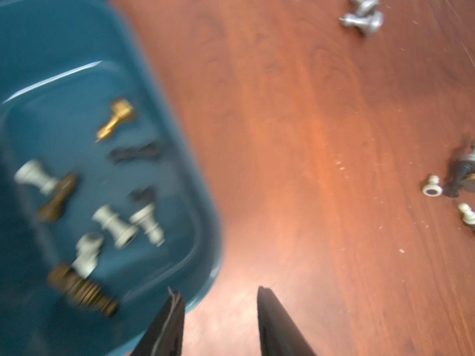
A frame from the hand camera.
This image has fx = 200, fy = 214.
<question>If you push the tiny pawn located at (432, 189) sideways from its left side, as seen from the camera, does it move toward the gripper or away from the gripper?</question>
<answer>away from the gripper</answer>
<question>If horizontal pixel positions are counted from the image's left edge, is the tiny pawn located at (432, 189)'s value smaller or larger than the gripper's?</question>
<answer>larger</answer>
